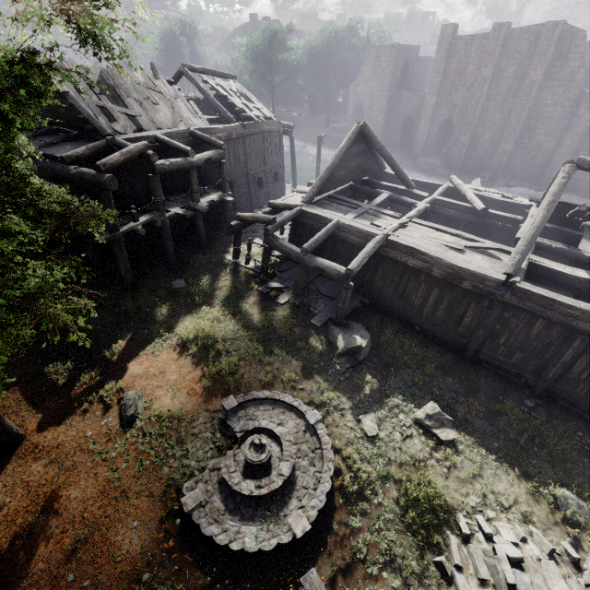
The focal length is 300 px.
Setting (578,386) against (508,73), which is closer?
(578,386)

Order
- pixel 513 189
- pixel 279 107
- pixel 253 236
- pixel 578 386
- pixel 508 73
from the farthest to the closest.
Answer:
pixel 279 107, pixel 508 73, pixel 513 189, pixel 253 236, pixel 578 386

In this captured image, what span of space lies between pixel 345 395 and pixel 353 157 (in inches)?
508

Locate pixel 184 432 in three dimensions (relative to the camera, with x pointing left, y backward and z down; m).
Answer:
(3.36, -9.00, 4.20)

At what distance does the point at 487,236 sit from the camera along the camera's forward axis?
17891mm

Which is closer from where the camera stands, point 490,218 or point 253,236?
point 490,218

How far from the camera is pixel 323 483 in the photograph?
769cm

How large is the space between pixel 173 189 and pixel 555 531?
67.3 feet

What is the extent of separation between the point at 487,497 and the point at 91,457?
36.6 feet

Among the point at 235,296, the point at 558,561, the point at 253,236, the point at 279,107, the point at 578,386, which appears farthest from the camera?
the point at 279,107

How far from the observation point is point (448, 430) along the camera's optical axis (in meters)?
9.39

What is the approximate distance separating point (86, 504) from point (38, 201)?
8.03m

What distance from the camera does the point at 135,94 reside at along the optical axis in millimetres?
16188

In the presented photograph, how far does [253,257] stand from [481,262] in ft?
35.8

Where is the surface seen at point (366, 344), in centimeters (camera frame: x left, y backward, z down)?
(-275, -1137, 190)

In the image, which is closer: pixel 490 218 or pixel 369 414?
pixel 369 414

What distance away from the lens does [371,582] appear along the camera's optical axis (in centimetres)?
671

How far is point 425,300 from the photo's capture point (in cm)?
1223

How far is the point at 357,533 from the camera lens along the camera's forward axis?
7395 millimetres

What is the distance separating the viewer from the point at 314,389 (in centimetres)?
1053

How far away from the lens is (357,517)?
24.9ft

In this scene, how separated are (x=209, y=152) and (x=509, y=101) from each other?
3147 cm

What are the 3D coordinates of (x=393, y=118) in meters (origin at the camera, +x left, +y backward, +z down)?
(-12.84, -38.59, -23.10)
